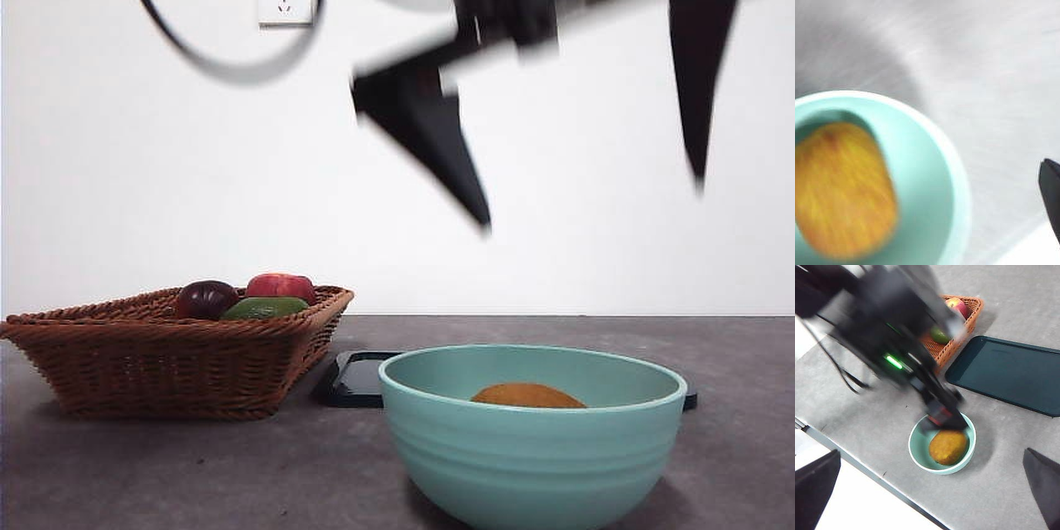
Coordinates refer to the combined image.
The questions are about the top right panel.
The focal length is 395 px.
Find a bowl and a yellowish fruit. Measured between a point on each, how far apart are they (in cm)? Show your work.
Bowl: at (954, 173), depth ≈ 21.3 cm
Yellowish fruit: at (840, 191), depth ≈ 20.5 cm
Difference across the image ≈ 6.0 cm
Depth difference = 21.3 − 20.5 = 0.8 cm
Straight-line distance = √(difference across the image² + depth difference²) = √(6.0² + 0.8²) = 6.1 cm
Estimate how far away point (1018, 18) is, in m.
0.268
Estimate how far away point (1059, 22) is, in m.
0.274
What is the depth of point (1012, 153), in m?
0.272
